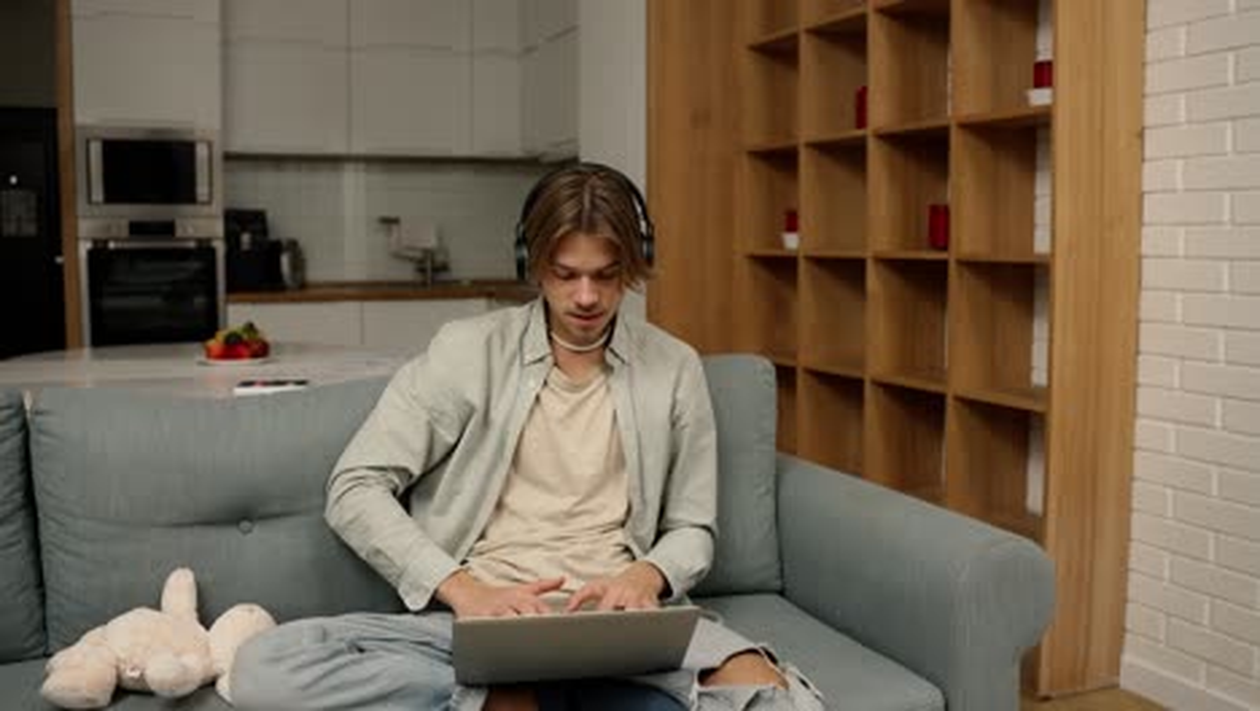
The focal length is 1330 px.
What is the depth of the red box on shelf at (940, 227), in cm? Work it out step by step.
Edge pixels: (938, 203), (938, 250)
Physical span ≈ 12.4 cm
Span in pixels = 250 − 203 = 47 px
Distance from the camera = focal length × physical span / span in pixels = 1330 × 12.4 / 47 = 350.9 cm
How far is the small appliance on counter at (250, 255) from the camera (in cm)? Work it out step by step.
Edge pixels: (253, 208), (253, 291)
Physical span ≈ 35.6 cm
Span in pixels = 291 − 208 = 83 px
Distance from the camera = focal length × physical span / span in pixels = 1330 × 35.6 / 83 = 570.5 cm
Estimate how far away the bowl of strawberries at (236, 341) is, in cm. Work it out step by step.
Edge pixels: (203, 350), (270, 344)
Physical span ≈ 17.4 cm
Span in pixels = √((270 − 203)² + (350 − 344)²) = 67 px
Distance from the camera = focal length × physical span / span in pixels = 1330 × 17.4 / 67 = 345.4 cm
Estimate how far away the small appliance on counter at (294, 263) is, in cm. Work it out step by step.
Edge pixels: (292, 238), (294, 289)
Physical span ≈ 22.6 cm
Span in pixels = √((294 − 292)² + (289 − 238)²) = 51 px
Distance from the camera = focal length × physical span / span in pixels = 1330 × 22.6 / 51 = 589.4 cm
